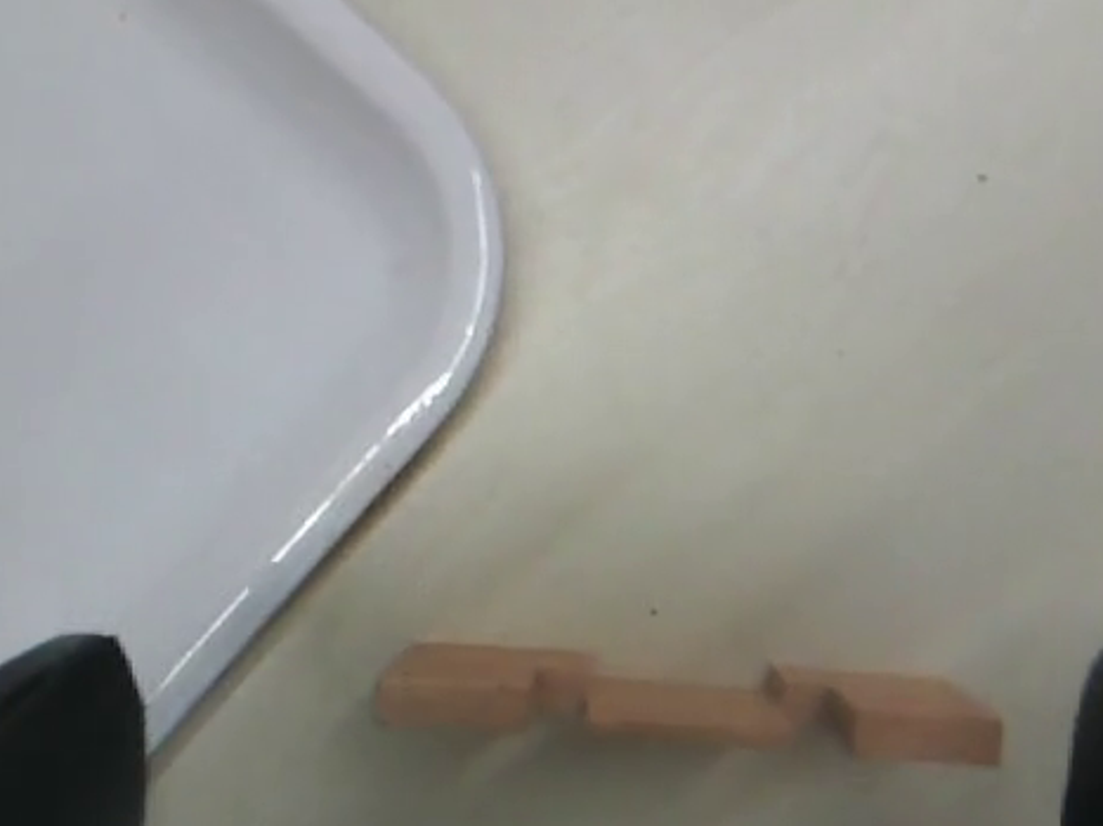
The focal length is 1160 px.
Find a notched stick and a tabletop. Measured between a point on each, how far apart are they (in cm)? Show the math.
Notched stick: pixel (686, 704), depth ≈ 15.1 cm
Tabletop: pixel (1004, 241), depth ≈ 15.9 cm
Offset in the image plane ≈ 7.6 cm
Depth offset = 15.9 - 15.1 = 0.8 cm
Total distance = sqrt(offset in the image plane^2 + depth offset^2) = sqrt(7.6^2 + 0.8^2) = 7.6 cm
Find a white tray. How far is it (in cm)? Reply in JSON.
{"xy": [180, 312], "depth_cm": 15.9}
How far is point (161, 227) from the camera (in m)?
0.16
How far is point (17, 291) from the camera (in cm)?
15.9
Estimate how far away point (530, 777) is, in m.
0.16
